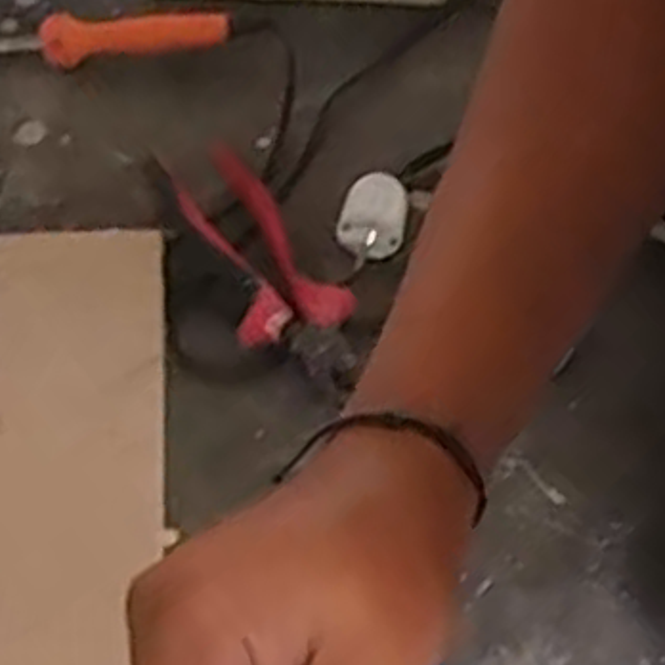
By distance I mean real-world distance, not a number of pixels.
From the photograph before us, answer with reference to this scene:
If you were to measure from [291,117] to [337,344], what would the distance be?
0.577 ft

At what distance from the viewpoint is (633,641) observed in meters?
0.551

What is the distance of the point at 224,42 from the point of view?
75.1cm

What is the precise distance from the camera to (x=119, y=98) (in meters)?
0.728

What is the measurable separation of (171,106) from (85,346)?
18.5 centimetres

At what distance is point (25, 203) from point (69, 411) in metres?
0.143

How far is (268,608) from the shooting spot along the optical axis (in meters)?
0.279

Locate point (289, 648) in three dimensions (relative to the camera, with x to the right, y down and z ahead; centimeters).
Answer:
(-1.0, 7.6, 27.9)

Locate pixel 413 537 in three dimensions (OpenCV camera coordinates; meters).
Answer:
(0.021, 0.053, 0.301)

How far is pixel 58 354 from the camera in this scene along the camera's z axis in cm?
61.1

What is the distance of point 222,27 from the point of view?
0.755 metres

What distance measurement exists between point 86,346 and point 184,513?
0.350 feet

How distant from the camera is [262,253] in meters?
0.675

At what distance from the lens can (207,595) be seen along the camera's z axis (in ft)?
0.908

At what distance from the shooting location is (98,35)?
2.459 feet

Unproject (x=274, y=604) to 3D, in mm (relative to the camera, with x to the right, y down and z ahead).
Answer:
(-14, 65, 279)
